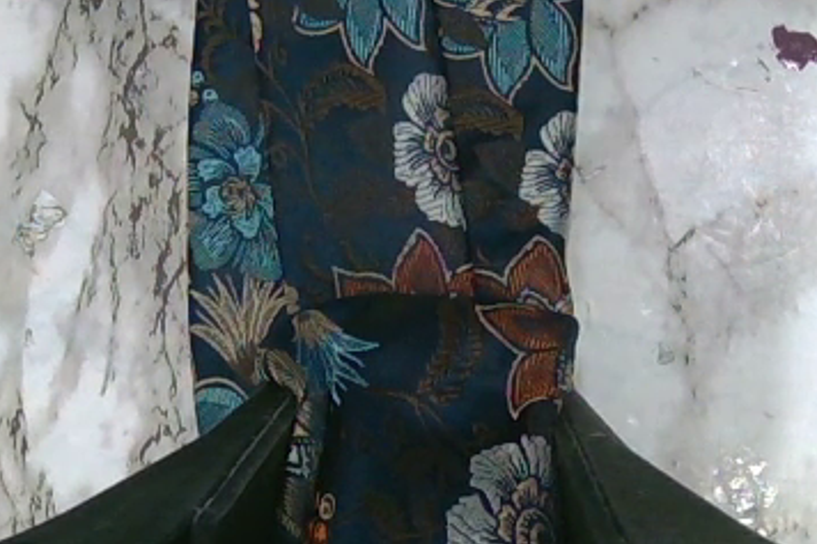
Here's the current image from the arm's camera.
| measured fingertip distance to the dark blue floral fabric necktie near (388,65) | 6 centimetres |
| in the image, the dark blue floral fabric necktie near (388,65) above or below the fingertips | above |
